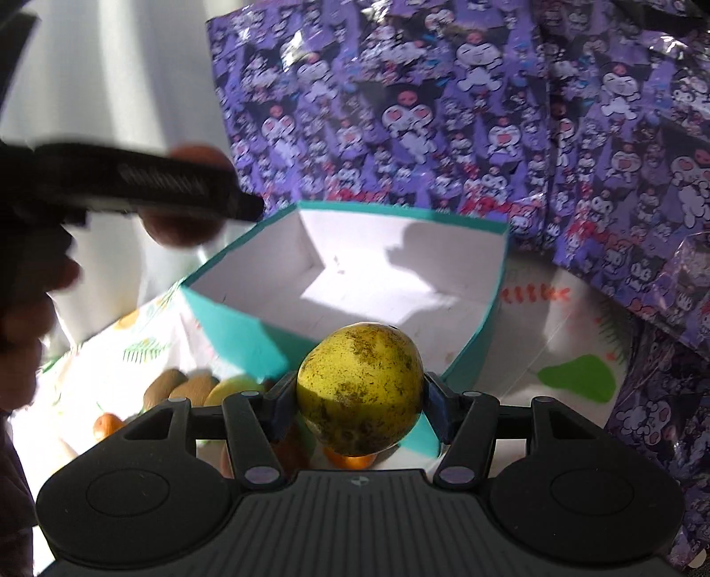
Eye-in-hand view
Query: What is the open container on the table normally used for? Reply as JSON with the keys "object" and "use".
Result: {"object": "open box", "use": "holding or storing things"}
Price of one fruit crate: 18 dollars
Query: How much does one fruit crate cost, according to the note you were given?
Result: One fruit crate costs 18 dollars.
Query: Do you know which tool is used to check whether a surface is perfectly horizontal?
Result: A spirit level
Query: Tell me the distance between point 432,411 and the floral tablecloth at 573,346. Report lengths in cm.
Result: I get 27.4 centimeters.
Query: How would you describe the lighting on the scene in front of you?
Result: Bright light with strong shadows
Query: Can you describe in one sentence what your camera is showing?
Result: My gripper is holding a round, speckled fruit above a table with more fruit and an open box, with shiny cartoon-print material behind.
